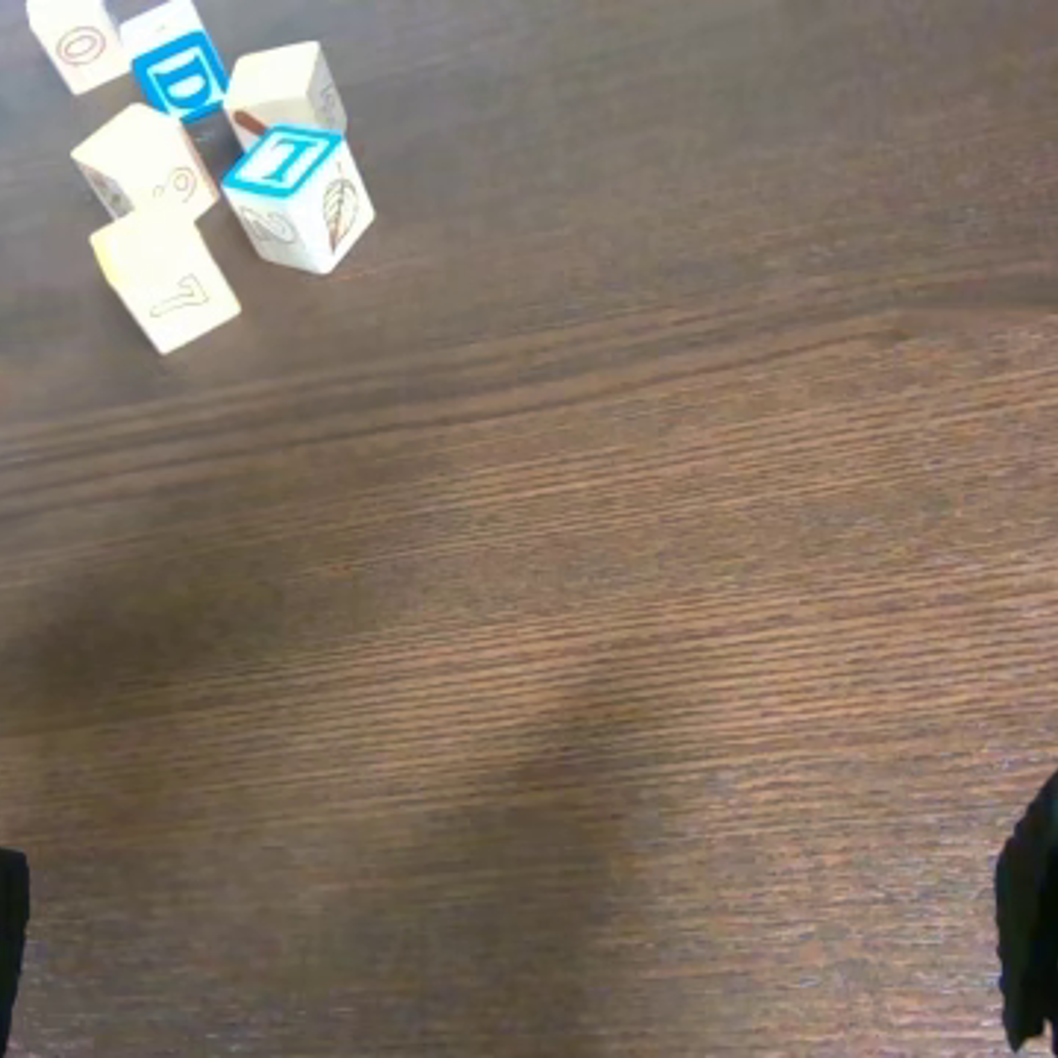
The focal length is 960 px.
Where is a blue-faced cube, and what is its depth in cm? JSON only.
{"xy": [180, 72], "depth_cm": 36.0}
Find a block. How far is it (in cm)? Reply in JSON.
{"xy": [289, 186], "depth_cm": 28.3}
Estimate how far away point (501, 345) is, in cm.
26.9
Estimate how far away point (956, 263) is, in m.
0.246
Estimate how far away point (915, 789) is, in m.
0.181
